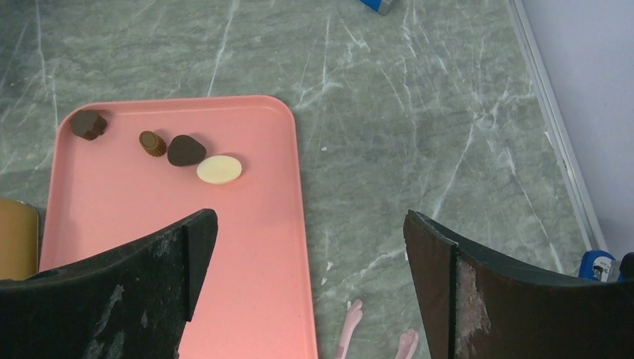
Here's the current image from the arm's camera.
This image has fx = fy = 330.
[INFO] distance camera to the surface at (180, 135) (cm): 30
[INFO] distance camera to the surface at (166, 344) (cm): 10
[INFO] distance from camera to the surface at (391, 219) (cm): 32
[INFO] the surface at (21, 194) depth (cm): 29
